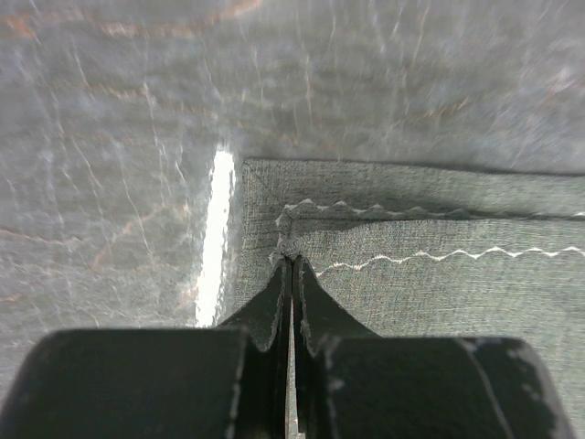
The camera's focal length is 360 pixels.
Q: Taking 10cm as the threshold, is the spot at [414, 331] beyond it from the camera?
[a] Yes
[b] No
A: a
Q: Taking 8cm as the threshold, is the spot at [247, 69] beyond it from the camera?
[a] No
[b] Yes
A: b
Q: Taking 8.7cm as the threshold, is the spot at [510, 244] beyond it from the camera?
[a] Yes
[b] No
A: a
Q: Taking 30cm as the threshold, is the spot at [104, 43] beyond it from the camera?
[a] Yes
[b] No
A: b
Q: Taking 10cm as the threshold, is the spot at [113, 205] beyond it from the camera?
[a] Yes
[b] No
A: a
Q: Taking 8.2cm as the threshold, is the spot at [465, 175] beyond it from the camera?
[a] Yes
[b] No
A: a
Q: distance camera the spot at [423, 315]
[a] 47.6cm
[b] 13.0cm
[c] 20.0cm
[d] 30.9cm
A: c
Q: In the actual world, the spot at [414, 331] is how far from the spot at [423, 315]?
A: 1.1cm
